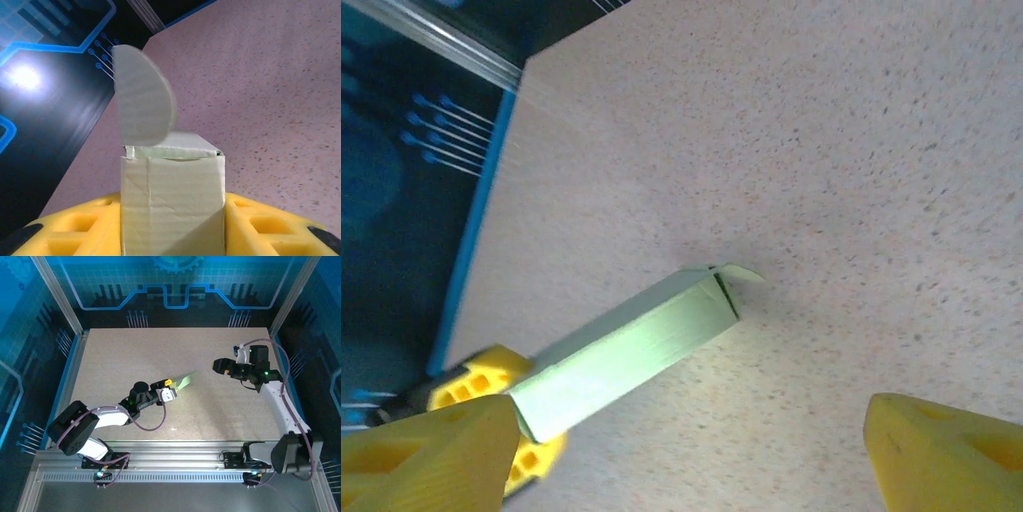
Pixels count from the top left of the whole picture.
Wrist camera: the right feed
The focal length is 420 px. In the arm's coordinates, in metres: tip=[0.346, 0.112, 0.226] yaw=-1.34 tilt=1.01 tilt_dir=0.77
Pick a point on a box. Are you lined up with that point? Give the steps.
Box: pixel (623, 351)
Where the gripper would land if it went straight down: (917, 411)
Error right in the image ≈ -0.130 m
Error up in the image ≈ 0.037 m
Image right, in the arm's axes = (cos(yaw), sin(yaw)) = (cos(-1.34), sin(-1.34)) = (0.229, -0.973)
Image up, in the arm's axes = (-sin(yaw), cos(yaw)) = (0.973, 0.229)
Move = error right × image right + error up × image up = -0.130 × (0.229, -0.973) + 0.037 × (0.973, 0.229) = (0.006, 0.135) m
Target = tip + move = (0.346, 0.112) + (0.006, 0.135) = (0.352, 0.247) m
Length of the move = √(0.006² + 0.135²) = 0.135 m
Lined up (within 0.02 m)? 0.135 ≥ 0.02, so no
